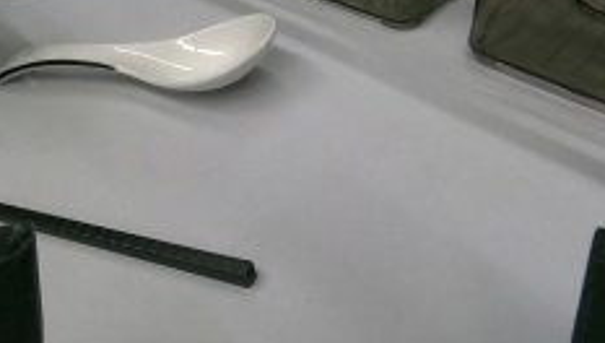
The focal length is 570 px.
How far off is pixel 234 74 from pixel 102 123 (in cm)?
5.8

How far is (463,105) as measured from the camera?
210 mm

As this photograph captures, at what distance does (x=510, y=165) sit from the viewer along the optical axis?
0.187 m

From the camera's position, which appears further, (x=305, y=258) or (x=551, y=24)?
(x=551, y=24)

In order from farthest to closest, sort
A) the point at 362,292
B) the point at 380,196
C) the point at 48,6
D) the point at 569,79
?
the point at 48,6
the point at 569,79
the point at 380,196
the point at 362,292

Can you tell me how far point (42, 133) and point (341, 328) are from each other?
0.478ft

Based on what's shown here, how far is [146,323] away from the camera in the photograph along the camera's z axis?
0.155 m

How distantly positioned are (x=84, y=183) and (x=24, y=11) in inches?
5.92

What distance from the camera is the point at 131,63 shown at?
227 mm

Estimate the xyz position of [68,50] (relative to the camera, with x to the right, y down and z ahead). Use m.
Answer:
(-0.100, -0.052, 0.236)

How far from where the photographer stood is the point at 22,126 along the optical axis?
0.224 metres

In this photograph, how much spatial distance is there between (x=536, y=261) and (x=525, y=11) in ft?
0.287

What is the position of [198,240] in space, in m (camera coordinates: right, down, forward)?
(-0.033, 0.022, 0.175)

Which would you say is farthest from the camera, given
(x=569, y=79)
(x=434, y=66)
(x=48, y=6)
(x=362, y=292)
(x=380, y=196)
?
(x=48, y=6)

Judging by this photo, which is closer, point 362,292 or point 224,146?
point 362,292

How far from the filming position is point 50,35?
0.898 ft

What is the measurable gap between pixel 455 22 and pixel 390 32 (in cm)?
2.7

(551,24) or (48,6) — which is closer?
(551,24)

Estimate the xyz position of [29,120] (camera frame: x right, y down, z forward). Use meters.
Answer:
(-0.114, -0.021, 0.226)

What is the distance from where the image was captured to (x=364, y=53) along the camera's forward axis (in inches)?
9.33

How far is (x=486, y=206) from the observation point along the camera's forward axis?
176mm

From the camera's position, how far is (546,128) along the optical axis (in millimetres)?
198

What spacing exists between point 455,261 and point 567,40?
8.6cm
